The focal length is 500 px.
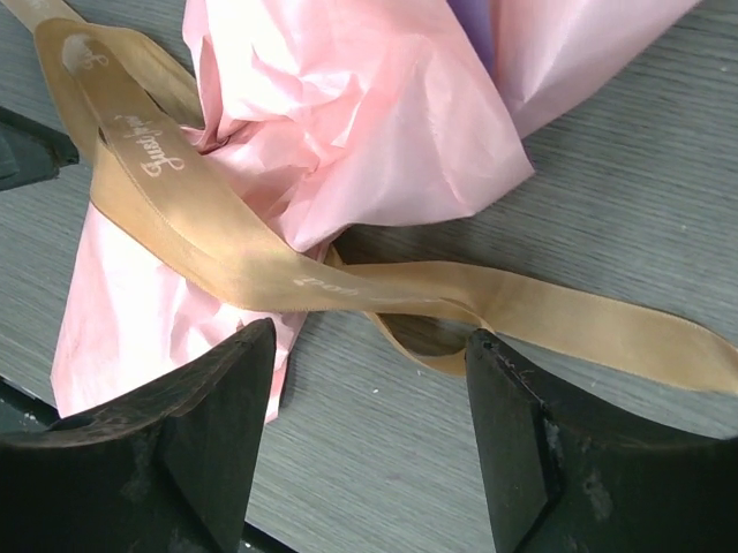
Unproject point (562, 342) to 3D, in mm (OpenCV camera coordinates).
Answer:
(76, 26, 193)

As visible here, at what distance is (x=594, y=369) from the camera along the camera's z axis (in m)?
0.193

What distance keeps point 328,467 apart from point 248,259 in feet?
0.432

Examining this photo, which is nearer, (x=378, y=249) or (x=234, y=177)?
(x=234, y=177)

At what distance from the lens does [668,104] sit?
170 mm

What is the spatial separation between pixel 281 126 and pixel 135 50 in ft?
0.375

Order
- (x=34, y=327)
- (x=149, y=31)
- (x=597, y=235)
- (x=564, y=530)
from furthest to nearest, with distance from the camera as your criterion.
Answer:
(x=34, y=327)
(x=149, y=31)
(x=597, y=235)
(x=564, y=530)

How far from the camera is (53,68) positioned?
209 mm

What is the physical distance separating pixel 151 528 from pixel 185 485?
0.011 meters

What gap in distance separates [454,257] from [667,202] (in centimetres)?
8.0

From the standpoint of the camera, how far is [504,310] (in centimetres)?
19.7

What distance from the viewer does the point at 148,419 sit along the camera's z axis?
3.00 inches

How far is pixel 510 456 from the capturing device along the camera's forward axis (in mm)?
98

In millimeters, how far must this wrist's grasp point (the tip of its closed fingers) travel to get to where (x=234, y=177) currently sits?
76

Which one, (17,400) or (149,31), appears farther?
(17,400)

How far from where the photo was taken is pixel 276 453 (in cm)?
25.8

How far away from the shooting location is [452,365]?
0.696ft

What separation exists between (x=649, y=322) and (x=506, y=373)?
0.363ft

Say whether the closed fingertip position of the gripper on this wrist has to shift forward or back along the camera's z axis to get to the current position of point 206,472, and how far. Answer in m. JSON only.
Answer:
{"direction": "back", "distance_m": 0.059}

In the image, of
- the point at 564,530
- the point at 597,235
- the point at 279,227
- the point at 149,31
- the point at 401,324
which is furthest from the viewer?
the point at 149,31

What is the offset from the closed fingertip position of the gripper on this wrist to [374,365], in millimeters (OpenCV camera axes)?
(3, 24, 79)

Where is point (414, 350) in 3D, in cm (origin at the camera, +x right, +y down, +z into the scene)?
(2.0, 3.2, 21.7)

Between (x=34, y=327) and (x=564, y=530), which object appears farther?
(x=34, y=327)

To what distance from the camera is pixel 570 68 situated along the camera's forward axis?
0.116m

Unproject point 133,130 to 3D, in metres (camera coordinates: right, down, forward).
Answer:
(-0.087, -0.054, 0.185)

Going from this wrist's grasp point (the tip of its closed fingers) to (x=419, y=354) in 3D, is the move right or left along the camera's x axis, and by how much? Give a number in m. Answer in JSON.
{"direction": "right", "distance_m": 0.022}

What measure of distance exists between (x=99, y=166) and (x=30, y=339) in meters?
0.185
